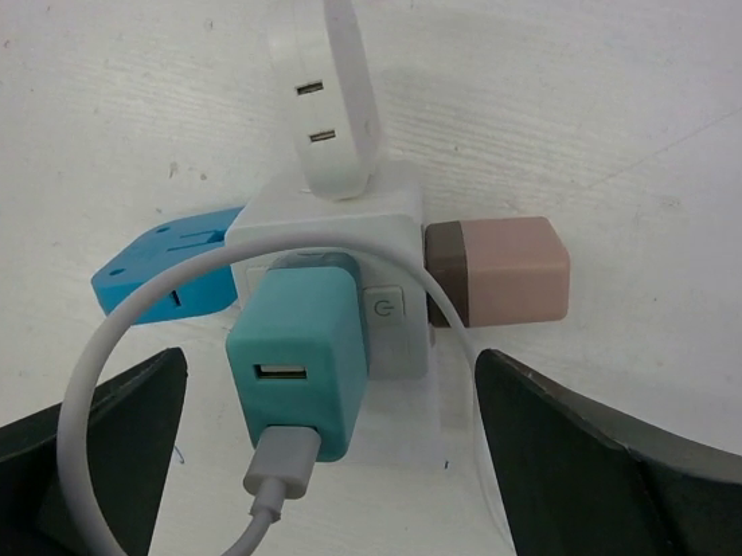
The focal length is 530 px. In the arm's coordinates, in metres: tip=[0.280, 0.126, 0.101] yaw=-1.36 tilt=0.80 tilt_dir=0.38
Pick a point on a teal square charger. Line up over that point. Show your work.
Teal square charger: at (297, 357)
Where the gripper would land: (329, 362)
Offset right in the image ~ -0.004 m
Offset up in the image ~ 0.006 m
Image right, in the arm's axes = (cos(yaw), sin(yaw)) = (cos(-1.36), sin(-1.36)) = (0.209, -0.978)
Image up, in the arm's axes = (-sin(yaw), cos(yaw)) = (0.978, 0.209)
Move = offset right * image right + offset up * image up = -0.004 * (0.209, -0.978) + 0.006 * (0.978, 0.209) = (0.005, 0.005) m
Goal = tip + move = (0.280, 0.126) + (0.005, 0.005) = (0.285, 0.131) m
Distance to move = sqrt(0.005**2 + 0.005**2) = 0.007 m
Already lined up (within 0.02 m)? 0.007 < 0.02, so yes
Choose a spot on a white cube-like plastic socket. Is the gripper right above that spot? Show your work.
White cube-like plastic socket: at (394, 237)
Where the gripper would land: (329, 362)
Offset right in the image ~ 0.017 m
Offset up in the image ~ 0.035 m
Image right, in the arm's axes = (cos(yaw), sin(yaw)) = (cos(-1.36), sin(-1.36)) = (0.209, -0.978)
Image up, in the arm's axes = (-sin(yaw), cos(yaw)) = (0.978, 0.209)
Move = offset right * image right + offset up * image up = 0.017 * (0.209, -0.978) + 0.035 * (0.978, 0.209) = (0.038, -0.009) m
Goal = tip + move = (0.280, 0.126) + (0.038, -0.009) = (0.318, 0.117) m
Distance to move = sqrt(0.038**2 + (-0.009)**2) = 0.039 m
Lined up (within 0.02 m)? 0.039 >= 0.02, so no
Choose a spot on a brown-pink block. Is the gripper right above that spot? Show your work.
Brown-pink block: at (506, 270)
Where the gripper would land: (329, 362)
Offset right in the image ~ 0.051 m
Offset up in the image ~ 0.025 m
Image right, in the arm's axes = (cos(yaw), sin(yaw)) = (cos(-1.36), sin(-1.36)) = (0.209, -0.978)
Image up, in the arm's axes = (-sin(yaw), cos(yaw)) = (0.978, 0.209)
Move = offset right * image right + offset up * image up = 0.051 * (0.209, -0.978) + 0.025 * (0.978, 0.209) = (0.035, -0.045) m
Goal = tip + move = (0.280, 0.126) + (0.035, -0.045) = (0.315, 0.081) m
Distance to move = sqrt(0.035**2 + (-0.045)**2) = 0.057 m
Lined up (within 0.02 m)? 0.057 >= 0.02, so no
